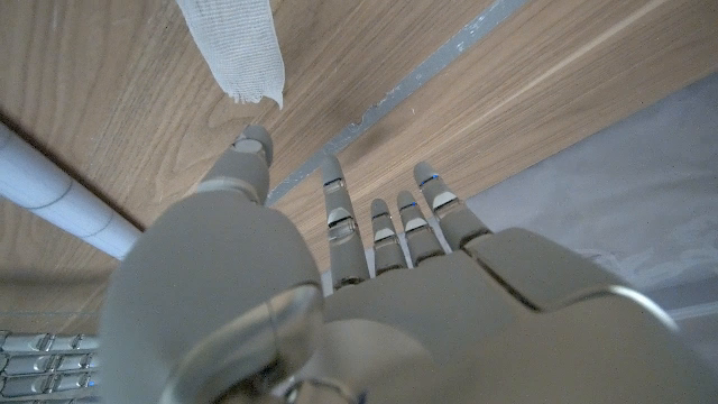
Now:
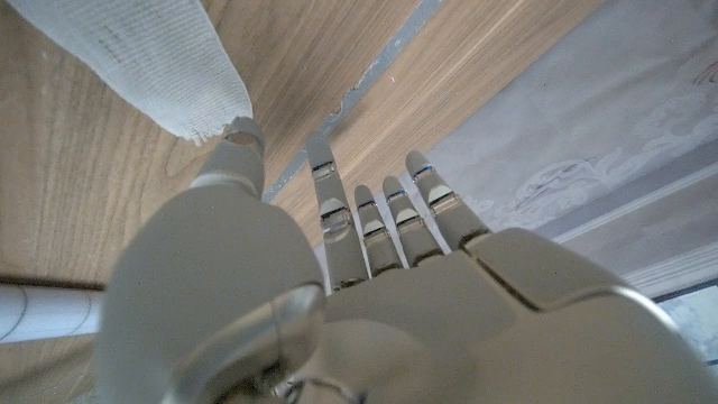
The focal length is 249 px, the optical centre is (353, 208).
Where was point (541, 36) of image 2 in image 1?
[570, 122]
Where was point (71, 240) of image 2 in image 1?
[121, 153]
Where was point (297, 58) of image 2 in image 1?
[330, 60]
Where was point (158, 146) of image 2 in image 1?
[208, 95]
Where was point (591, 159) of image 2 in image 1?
[616, 252]
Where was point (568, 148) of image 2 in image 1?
[591, 235]
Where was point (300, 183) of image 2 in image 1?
[314, 186]
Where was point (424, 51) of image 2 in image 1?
[444, 93]
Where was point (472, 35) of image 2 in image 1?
[493, 95]
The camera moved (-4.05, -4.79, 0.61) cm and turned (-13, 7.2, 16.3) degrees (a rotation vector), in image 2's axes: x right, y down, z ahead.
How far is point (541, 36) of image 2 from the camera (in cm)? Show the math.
Same point in image 1: (570, 122)
Lens distortion: small, but non-square pixels can throw off triangulation
Depth by eye ≈ 30.3 cm
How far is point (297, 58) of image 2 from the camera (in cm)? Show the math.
Same point in image 1: (330, 60)
Lens distortion: small, but non-square pixels can throw off triangulation
Depth by eye ≈ 15.4 cm
